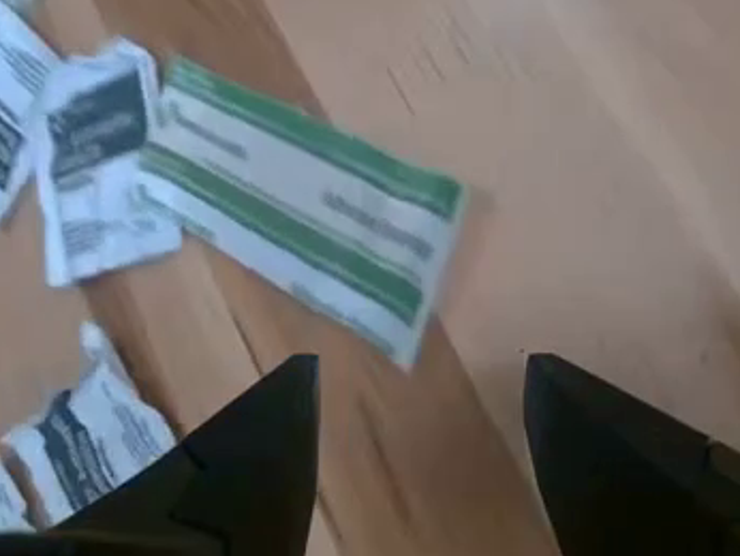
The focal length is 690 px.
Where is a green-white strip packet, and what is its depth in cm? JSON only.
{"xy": [332, 217], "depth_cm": 13.8}
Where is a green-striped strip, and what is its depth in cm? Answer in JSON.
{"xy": [422, 187], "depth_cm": 12.7}
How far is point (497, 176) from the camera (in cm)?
11.9
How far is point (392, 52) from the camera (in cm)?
13.1
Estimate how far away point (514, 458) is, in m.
0.12
